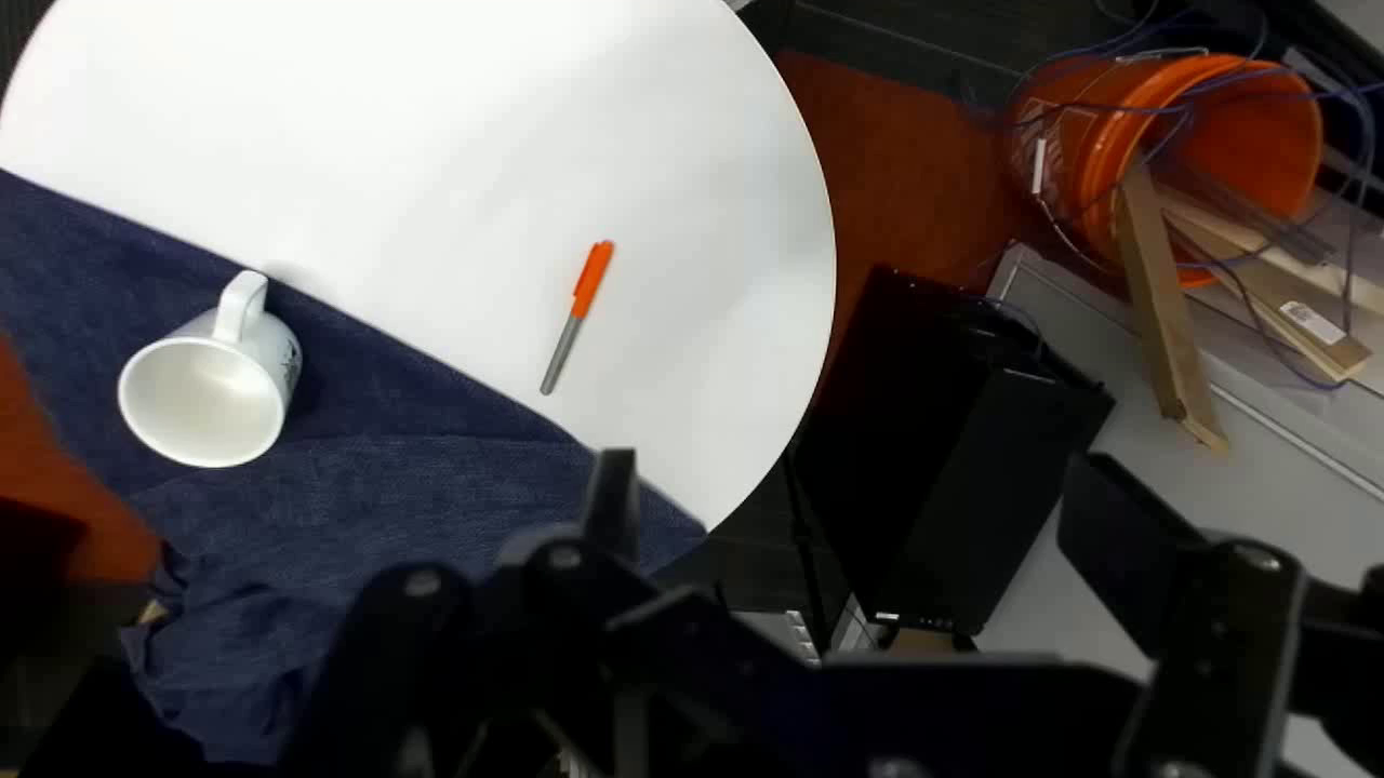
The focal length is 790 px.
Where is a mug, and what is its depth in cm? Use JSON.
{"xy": [203, 390], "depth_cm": 51.8}
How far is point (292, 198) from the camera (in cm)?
54.5
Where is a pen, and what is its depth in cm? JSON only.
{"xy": [593, 271], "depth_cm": 60.2}
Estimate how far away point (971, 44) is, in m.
1.451
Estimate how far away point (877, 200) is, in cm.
154.8
